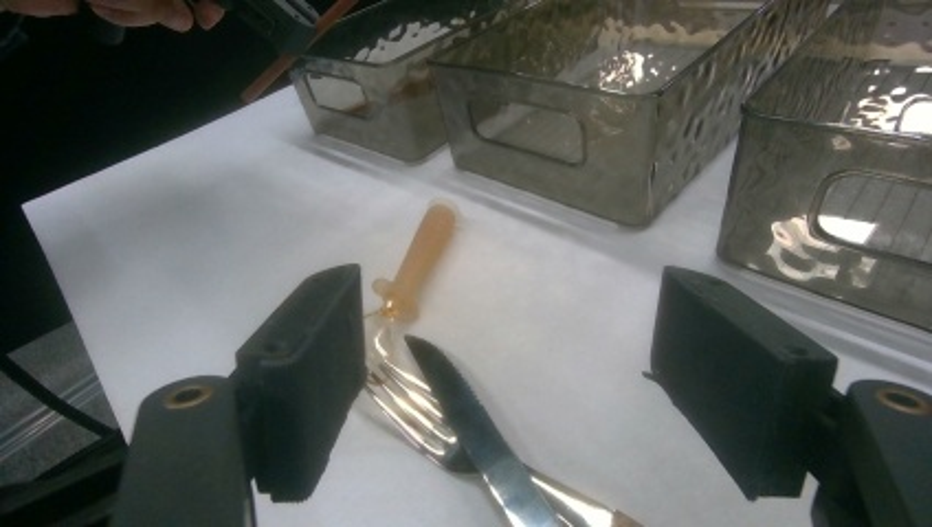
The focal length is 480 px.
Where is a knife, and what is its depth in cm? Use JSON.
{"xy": [506, 477], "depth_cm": 17.1}
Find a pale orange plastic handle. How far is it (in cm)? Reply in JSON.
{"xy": [398, 290], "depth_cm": 24.9}
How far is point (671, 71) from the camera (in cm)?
39.3
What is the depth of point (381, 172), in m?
0.36
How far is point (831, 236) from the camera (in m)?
0.18
